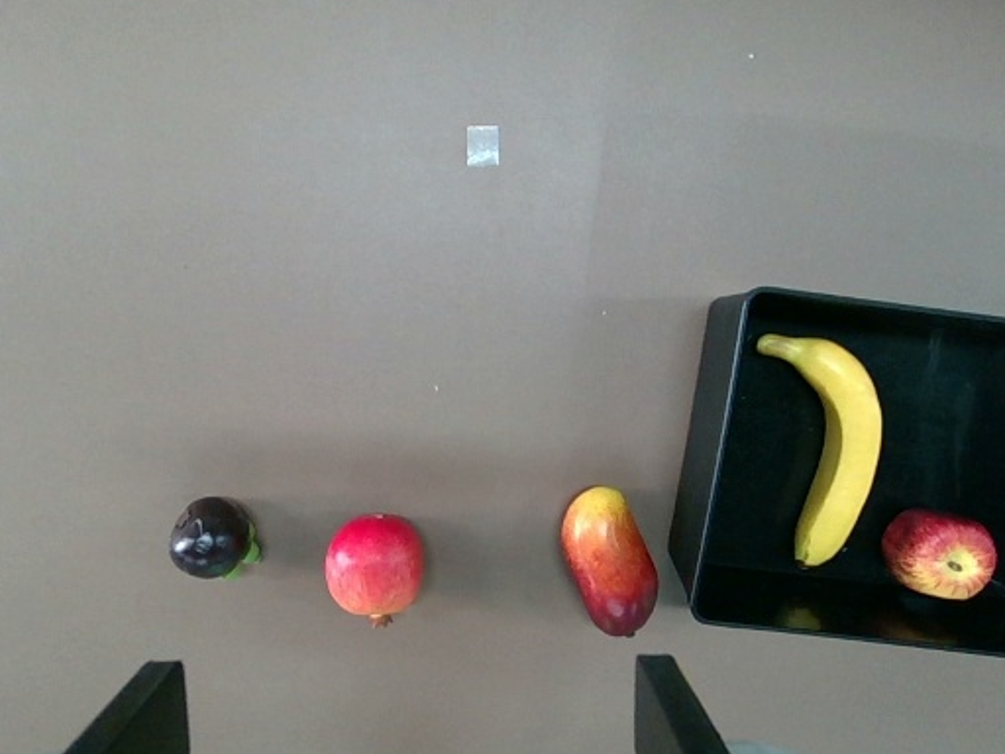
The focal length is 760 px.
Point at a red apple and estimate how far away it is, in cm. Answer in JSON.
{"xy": [939, 554], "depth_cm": 58.0}
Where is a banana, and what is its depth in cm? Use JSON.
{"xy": [825, 364], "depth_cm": 58.0}
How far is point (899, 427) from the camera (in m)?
0.62
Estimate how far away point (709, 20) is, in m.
0.57
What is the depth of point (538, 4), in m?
0.57
